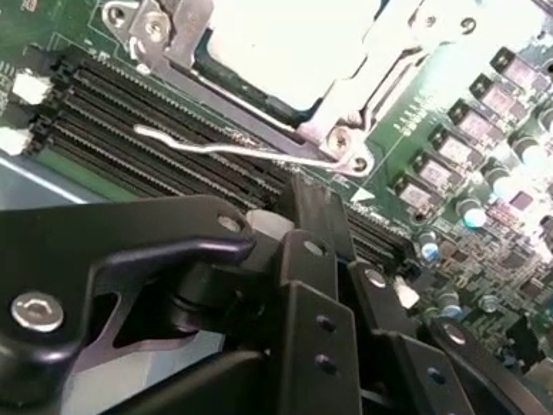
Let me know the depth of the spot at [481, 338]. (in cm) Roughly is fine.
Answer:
approx. 24 cm
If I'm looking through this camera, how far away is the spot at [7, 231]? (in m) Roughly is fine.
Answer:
approx. 0.08 m
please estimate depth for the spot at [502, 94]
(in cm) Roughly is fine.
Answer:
approx. 18 cm
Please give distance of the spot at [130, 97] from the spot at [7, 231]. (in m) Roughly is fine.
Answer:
approx. 0.12 m
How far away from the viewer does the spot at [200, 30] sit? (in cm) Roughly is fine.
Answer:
approx. 18 cm
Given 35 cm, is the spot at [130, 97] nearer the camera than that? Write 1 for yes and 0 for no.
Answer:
1
